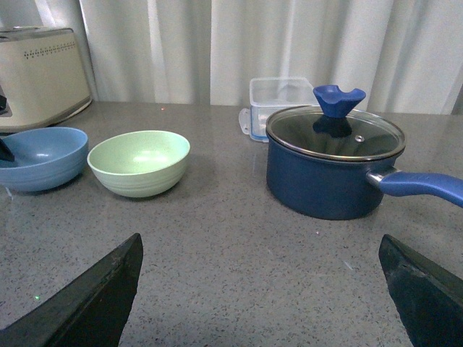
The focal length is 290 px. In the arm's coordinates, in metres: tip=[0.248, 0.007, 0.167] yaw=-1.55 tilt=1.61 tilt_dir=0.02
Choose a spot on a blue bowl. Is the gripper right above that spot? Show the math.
Blue bowl: pixel (31, 170)
Spot straight below the gripper: below the picture
Error right in the picture ≈ -0.254 m
Error up in the picture ≈ 0.232 m
Picture right, in the arm's axes = (cos(yaw), sin(yaw)) = (cos(-1.55), sin(-1.55)) = (0.021, -1.000)
Picture up, in the arm's axes = (-sin(yaw), cos(yaw)) = (1.000, 0.021)
Move = error right × picture right + error up × picture up = -0.254 × (0.021, -1.000) + 0.232 × (1.000, 0.021) = (0.227, 0.259) m
Goal = tip + move = (0.248, 0.007) + (0.227, 0.259) = (0.475, 0.266) m
Distance to move = √(0.227² + 0.259²) = 0.344 m
Lined up (within 0.02 m)? 0.344 ≥ 0.02, so no
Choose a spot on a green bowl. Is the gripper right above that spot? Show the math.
Green bowl: pixel (139, 164)
Spot straight below the gripper: below the picture
Error right in the picture ≈ -0.151 m
Error up in the picture ≈ 0.312 m
Picture right, in the arm's axes = (cos(yaw), sin(yaw)) = (cos(-1.55), sin(-1.55)) = (0.021, -1.000)
Picture up, in the arm's axes = (-sin(yaw), cos(yaw)) = (1.000, 0.021)
Move = error right × picture right + error up × picture up = -0.151 × (0.021, -1.000) + 0.312 × (1.000, 0.021) = (0.309, 0.158) m
Goal = tip + move = (0.248, 0.007) + (0.309, 0.158) = (0.557, 0.165) m
Distance to move = √(0.309² + 0.158²) = 0.347 m
Lined up (within 0.02 m)? 0.347 ≥ 0.02, so no
